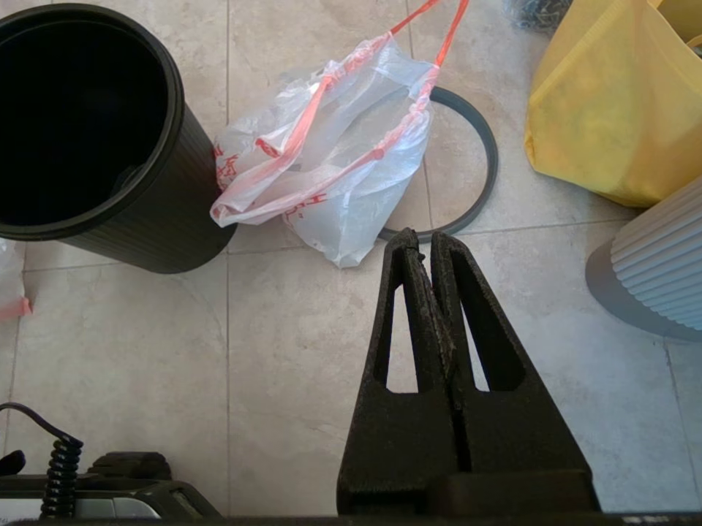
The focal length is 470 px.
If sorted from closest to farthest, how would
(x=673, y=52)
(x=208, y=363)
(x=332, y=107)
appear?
(x=673, y=52) → (x=332, y=107) → (x=208, y=363)

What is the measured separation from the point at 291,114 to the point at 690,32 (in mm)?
426

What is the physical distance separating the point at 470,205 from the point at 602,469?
400mm

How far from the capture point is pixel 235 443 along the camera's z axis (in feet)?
2.091

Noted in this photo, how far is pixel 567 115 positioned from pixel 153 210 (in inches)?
20.14

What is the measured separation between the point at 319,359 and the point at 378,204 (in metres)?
0.227

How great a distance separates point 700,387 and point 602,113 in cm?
40.2

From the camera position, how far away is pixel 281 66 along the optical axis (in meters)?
0.752

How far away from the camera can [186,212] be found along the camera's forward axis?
21.74 inches

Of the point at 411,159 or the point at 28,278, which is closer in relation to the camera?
the point at 411,159

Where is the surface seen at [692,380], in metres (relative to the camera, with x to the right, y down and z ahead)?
(0.473, 0.164, 0.612)

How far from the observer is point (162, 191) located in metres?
0.490

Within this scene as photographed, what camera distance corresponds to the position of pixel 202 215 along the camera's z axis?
1.938 feet

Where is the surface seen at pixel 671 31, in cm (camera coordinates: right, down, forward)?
(27.7, -20.1, 38.3)

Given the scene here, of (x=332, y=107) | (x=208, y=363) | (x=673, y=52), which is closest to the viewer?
(x=673, y=52)

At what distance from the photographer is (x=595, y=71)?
534mm

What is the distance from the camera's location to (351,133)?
0.558 metres

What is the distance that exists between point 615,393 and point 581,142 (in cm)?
34.2

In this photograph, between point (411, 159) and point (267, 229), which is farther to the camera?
point (267, 229)

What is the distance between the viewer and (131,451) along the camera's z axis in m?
0.649

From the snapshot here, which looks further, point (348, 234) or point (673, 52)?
point (348, 234)

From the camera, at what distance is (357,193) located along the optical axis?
580mm

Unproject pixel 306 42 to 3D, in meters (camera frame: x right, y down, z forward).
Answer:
(-0.071, -0.353, 0.761)
